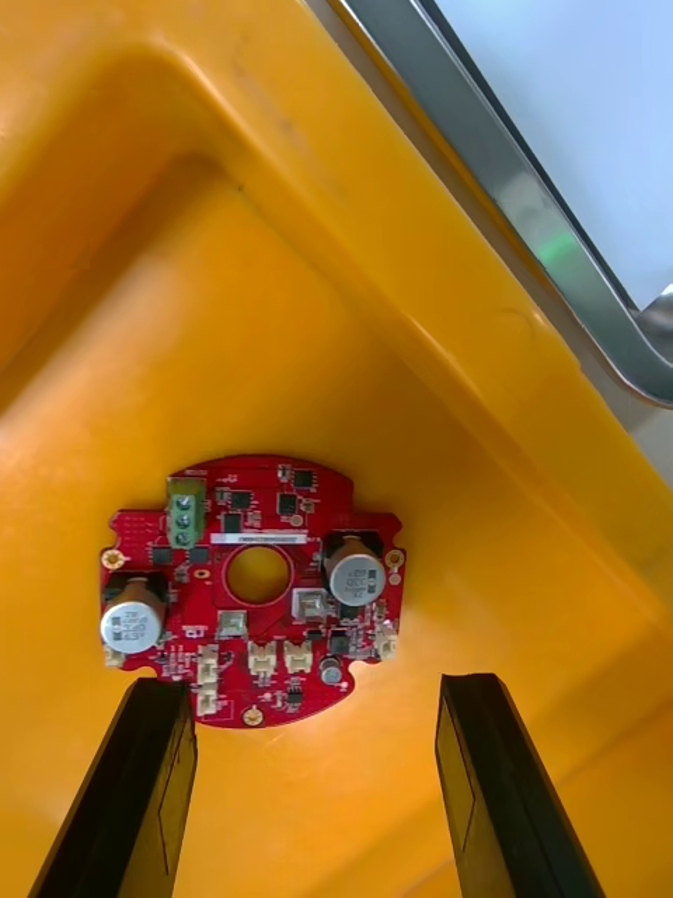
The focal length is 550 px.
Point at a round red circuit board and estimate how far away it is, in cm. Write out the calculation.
Location: (253, 591)
Edge pixels: (101, 592), (401, 592)
Size in pixels = 401 − 101 = 300 px
Actual size ≈ 9.0 cm
Distance = focal length × actual size / size in pixels = 550 × 9.0 / 300 = 16.5 cm
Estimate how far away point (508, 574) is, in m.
0.19
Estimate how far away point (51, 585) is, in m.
0.17
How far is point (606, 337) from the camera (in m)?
0.15
